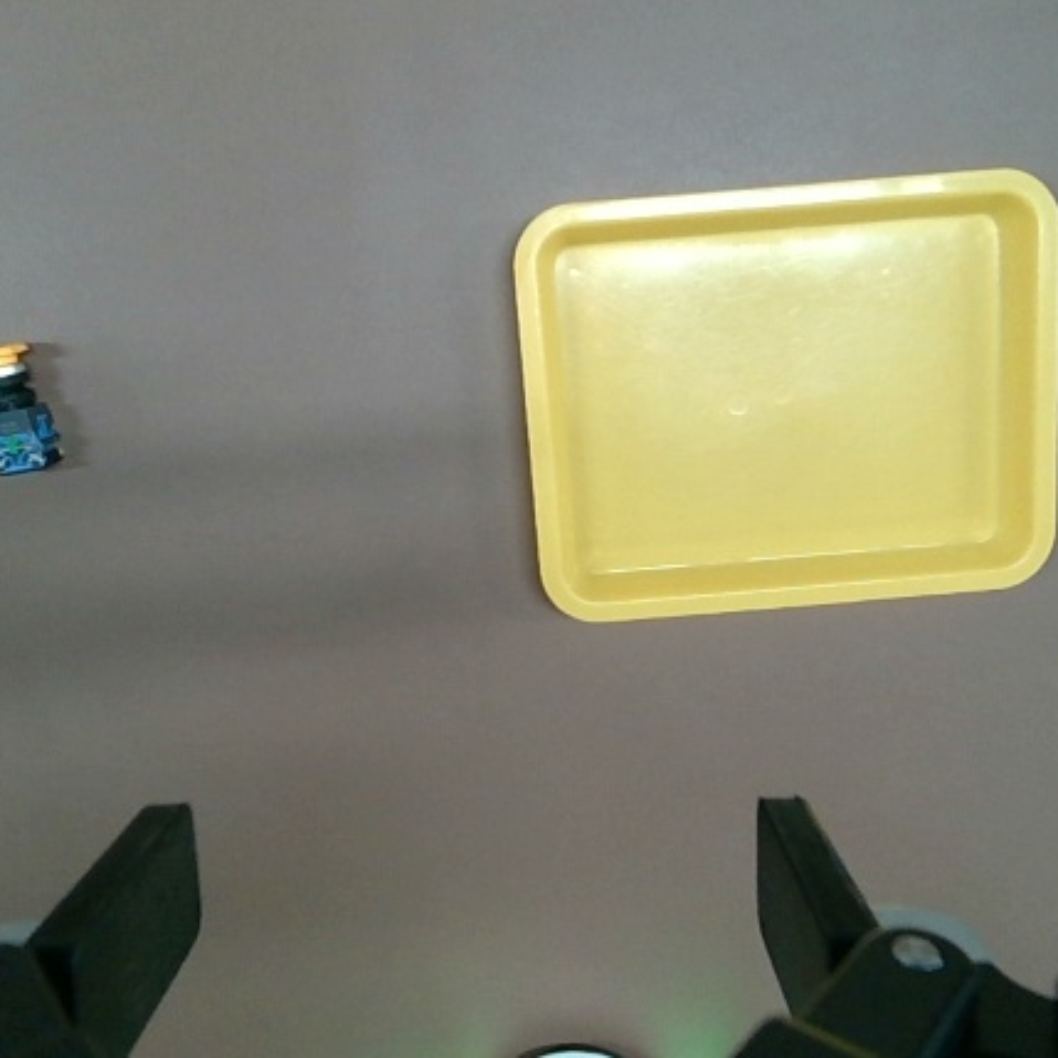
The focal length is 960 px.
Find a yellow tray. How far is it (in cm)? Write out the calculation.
Location: (790, 385)
Opposite edges: (529, 417), (1057, 374)
Size in pixels = √((1057 − 529)² + (417 − 374)²) = 530 px
Physical size ≈ 33.2 cm
Distance = focal length × physical size ÷ size in pixels = 960 × 33.2 ÷ 530 = 60.1 cm
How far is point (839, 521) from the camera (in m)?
0.632
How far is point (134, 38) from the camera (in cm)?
57.4
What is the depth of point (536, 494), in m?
0.610
